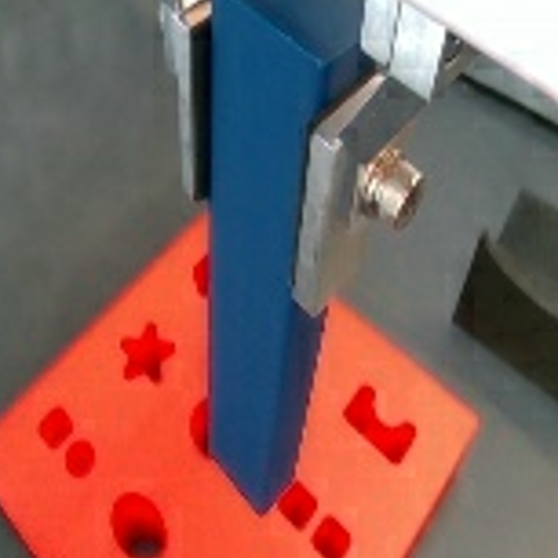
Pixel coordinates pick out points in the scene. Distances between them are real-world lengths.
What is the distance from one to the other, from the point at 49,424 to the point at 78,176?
156 millimetres

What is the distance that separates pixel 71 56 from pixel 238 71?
360mm

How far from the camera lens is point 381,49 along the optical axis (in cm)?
10.6

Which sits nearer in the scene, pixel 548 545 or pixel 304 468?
pixel 304 468

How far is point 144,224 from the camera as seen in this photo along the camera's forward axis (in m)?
0.475

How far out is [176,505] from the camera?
1.075ft

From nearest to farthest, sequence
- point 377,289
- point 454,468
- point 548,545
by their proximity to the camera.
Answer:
point 454,468 < point 548,545 < point 377,289

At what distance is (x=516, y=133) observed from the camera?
1.954ft

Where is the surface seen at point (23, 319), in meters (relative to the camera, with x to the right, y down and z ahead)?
(-0.191, 0.022, 0.411)

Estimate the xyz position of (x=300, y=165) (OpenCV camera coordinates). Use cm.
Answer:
(0.5, -1.8, 12.8)

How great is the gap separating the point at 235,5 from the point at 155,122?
14.80 inches

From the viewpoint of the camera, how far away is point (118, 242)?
1.510 feet

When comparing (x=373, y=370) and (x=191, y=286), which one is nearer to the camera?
(x=373, y=370)

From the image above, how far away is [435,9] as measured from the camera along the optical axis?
79mm

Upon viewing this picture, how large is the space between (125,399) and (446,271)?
28.4cm

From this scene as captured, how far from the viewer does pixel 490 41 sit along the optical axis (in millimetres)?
76

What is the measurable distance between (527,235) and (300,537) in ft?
0.968

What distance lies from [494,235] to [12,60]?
1.348ft

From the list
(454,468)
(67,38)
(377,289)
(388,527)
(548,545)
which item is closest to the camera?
(388,527)

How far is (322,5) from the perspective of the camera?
0.126 metres

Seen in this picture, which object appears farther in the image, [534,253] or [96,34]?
[534,253]

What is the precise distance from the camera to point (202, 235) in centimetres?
43.8

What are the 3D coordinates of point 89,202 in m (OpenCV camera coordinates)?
(-0.151, -0.046, 0.446)
